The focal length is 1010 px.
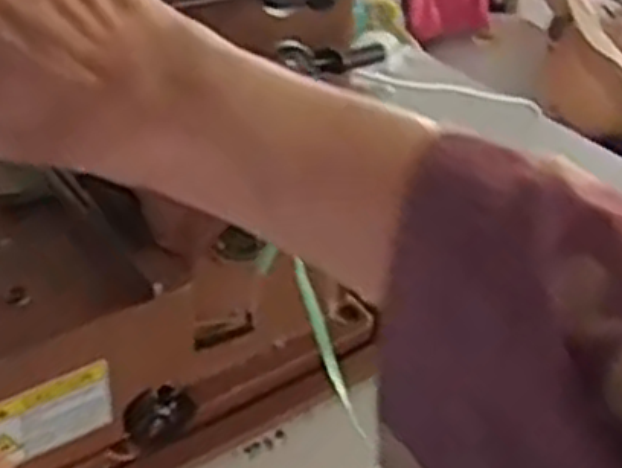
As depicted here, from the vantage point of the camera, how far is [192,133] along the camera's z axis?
0.965 feet

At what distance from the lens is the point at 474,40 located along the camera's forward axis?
1.259 m

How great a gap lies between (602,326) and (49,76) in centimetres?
17.1

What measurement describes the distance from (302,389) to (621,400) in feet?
0.887

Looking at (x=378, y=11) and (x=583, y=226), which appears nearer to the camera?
(x=583, y=226)

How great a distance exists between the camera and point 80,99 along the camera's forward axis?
28.8 cm

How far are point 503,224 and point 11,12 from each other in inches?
5.85

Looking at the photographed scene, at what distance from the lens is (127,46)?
291 millimetres

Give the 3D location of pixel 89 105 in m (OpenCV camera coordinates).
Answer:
(-0.063, -0.037, 0.289)

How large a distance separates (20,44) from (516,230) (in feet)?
0.484

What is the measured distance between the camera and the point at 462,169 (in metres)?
0.295

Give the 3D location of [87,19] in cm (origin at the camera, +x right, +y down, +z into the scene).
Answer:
(-6.4, -6.2, 28.8)

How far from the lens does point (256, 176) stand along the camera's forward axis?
297mm

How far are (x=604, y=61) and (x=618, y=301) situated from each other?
0.954 metres

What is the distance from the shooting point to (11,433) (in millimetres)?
449

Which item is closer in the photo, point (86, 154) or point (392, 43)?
point (86, 154)

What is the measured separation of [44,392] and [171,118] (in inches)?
8.07

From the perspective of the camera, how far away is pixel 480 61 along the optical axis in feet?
4.134

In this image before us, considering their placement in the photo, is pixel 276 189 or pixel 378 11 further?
pixel 378 11

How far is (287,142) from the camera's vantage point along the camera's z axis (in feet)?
0.971

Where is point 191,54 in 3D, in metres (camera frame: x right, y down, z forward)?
(-0.036, -0.054, 0.299)
